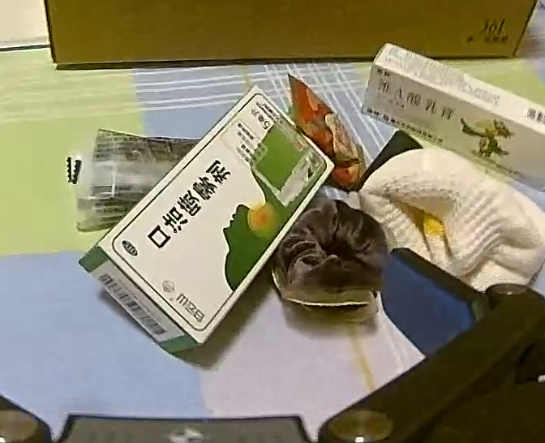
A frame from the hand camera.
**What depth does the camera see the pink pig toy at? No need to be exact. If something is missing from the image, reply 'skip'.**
skip

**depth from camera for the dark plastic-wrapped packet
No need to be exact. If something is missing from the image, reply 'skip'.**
28 cm

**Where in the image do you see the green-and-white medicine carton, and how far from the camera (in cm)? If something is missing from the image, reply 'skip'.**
(210, 225), 25 cm

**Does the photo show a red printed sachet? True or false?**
true

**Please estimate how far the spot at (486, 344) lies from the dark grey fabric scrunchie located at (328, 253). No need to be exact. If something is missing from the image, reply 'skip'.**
18 cm

